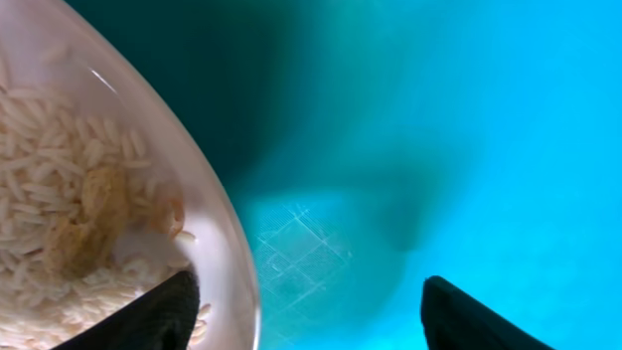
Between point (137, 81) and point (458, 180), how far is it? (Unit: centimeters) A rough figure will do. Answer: 9
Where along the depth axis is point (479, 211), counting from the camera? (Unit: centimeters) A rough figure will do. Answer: 11
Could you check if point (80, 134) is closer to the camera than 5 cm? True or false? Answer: false
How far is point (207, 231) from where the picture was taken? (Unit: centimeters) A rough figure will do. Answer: 9
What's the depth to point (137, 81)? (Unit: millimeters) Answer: 75
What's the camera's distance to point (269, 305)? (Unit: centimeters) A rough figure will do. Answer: 11
